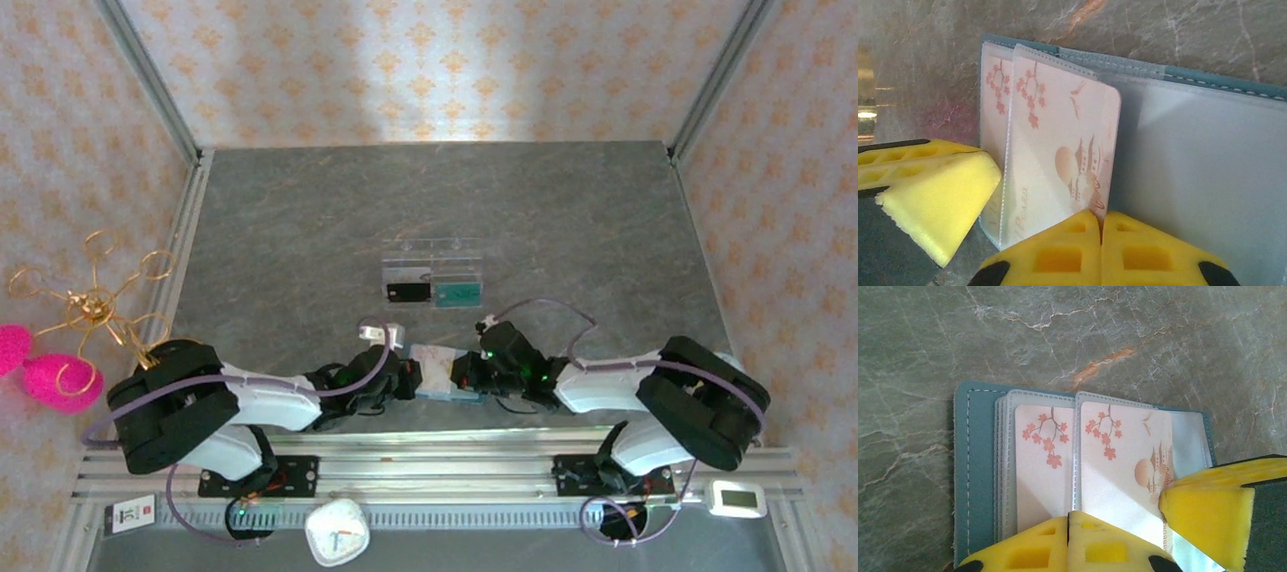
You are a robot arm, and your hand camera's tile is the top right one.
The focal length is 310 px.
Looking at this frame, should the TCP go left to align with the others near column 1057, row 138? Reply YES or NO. YES
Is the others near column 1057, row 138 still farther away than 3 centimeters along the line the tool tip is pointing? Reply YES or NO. NO
